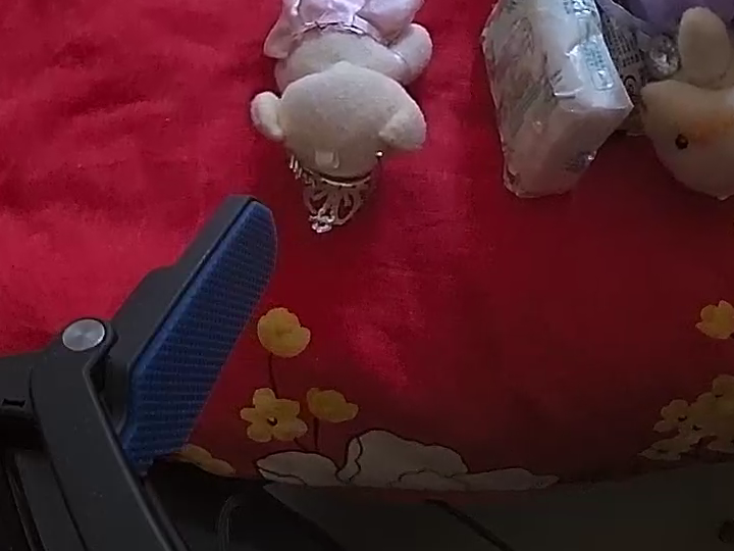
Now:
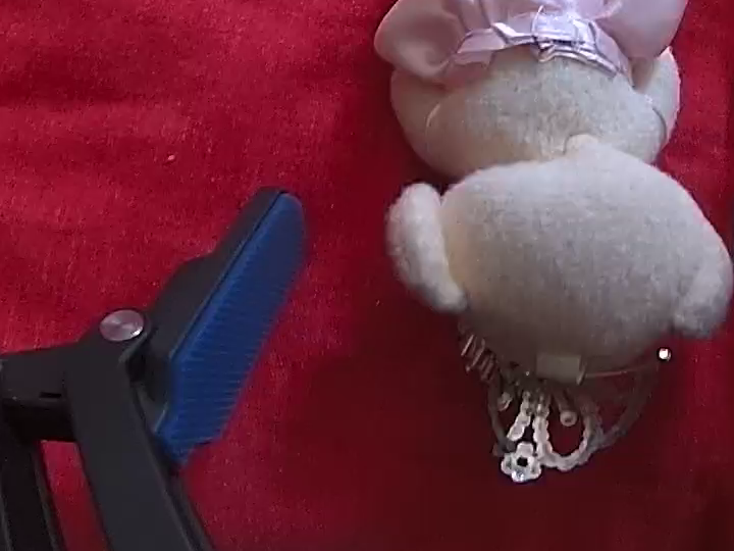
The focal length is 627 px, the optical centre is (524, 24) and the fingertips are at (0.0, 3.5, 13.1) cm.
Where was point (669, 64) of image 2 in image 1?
[421, 36]
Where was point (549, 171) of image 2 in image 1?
[318, 74]
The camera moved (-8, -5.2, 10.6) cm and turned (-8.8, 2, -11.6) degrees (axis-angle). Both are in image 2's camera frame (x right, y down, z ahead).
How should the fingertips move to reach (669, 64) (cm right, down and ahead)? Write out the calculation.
Match in image 1: (421, 36)
Lens distortion: small
With the camera's turn undone = (421, 36) rotated by (8.8, -2, 11.6) degrees = (407, -84)
Shift in x = 407 - 669 = -262 px
Pixels from centre = 407 - 524 = -117 px
Depth = (focal length * move right - pixels from centre * move ahead) / shift = (627 * (-8) - (-117) * 10.6) / (-262) = (-5016 - (-1240.2)) / (-262) = -3775.8 / (-262) = 14.4 cm
Right of the camera = (x - centre x) * depth / focal length = (669 - 524) * 14.4 / 627 = 3.3 cm
Down from the camera = (y - centre y) * depth / focal length = (64 - 24) * 14.4 / 627 = 0.9 cm
Offset = (right, down, depth) - fingertips = (3.3, 0.9, 14.4) - (0.0, 3.5, 13.1) = (3.3, -2.6, 1.3) cm
Is that point where the fingertips would close? no
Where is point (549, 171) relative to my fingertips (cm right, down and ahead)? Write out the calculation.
Match in image 1: (318, 74)
Lens distortion: small
With the camera's turn undone = (318, 74) rotated by (8.8, -2, 11.6) degrees = (296, -67)
Shift in x = 296 - 549 = -253 px
Pixels from centre = 296 - 524 = -228 px
Depth = (focal length * move right - pixels from centre * move ahead) / shift = (627 * (-8) - (-228) * 10.6) / (-253) = (-5016 - (-2416.8)) / (-253) = -2599.2 / (-253) = 10.3 cm
Right of the camera = (x - centre x) * depth / focal length = (549 - 524) * 10.3 / 627 = 0.4 cm
Down from the camera = (y - centre y) * depth / focal length = (171 - 24) * 10.3 / 627 = 2.4 cm
Offset = (right, down, depth) - fingertips = (0.4, 2.4, 10.3) - (0.0, 3.5, 13.1) = (0.4, -1.1, -2.8) cm
Is that point where the fingertips would close? maybe
